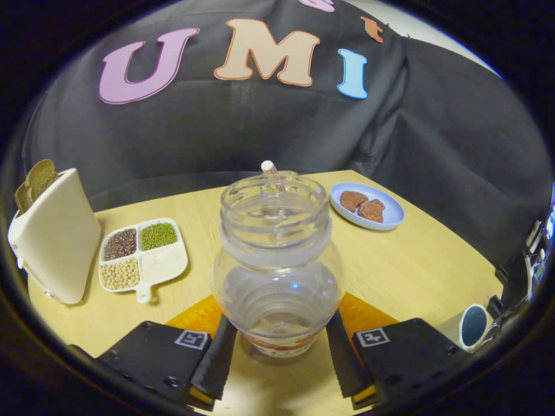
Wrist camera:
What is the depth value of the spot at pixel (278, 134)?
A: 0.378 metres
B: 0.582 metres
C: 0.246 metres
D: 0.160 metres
B

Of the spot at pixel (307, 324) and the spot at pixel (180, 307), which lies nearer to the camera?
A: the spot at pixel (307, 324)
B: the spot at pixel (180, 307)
A

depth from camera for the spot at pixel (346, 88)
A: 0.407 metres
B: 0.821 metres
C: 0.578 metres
C

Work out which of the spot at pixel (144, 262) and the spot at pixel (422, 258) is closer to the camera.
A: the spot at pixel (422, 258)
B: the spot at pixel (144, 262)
B

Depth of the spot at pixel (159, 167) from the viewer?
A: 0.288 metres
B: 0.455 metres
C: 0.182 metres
B

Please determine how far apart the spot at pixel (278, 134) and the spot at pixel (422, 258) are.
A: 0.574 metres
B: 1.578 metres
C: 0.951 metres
A

